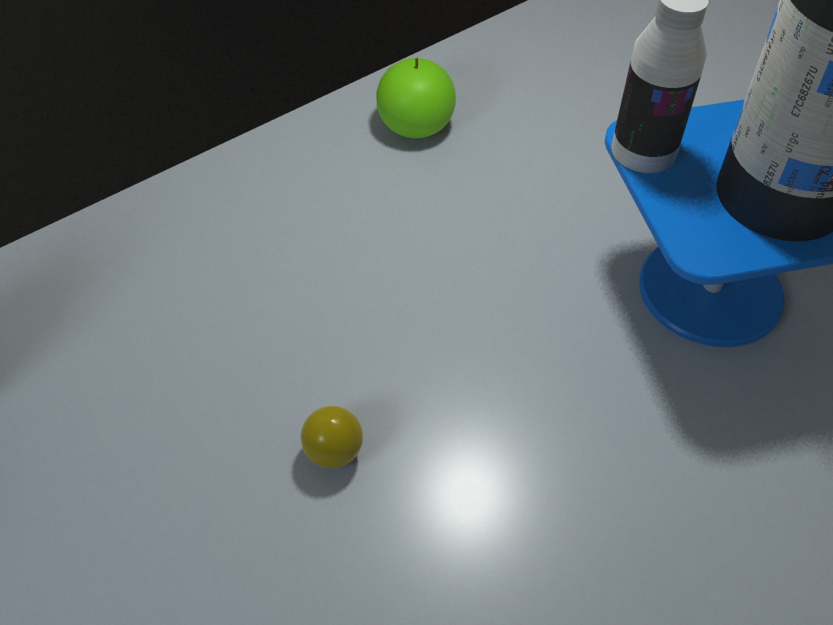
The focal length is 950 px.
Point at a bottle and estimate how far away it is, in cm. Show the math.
Location: (660, 86)
Edge pixels: (627, 74), (695, 91)
Span in pixels = √((695 - 627)² + (91 - 74)²) = 70 px
Physical span ≈ 4.5 cm
Distance = focal length · physical span / span in pixels = 950 · 4.5 / 70 = 61.1 cm
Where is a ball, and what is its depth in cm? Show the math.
Location: (331, 436)
Edge pixels: (300, 436), (362, 436)
Span in pixels = 362 - 300 = 62 px
Physical span ≈ 4.2 cm
Distance = focal length · physical span / span in pixels = 950 · 4.2 / 62 = 64.4 cm
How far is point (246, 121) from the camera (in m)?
2.268
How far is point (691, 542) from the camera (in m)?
0.632
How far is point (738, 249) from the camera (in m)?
0.627
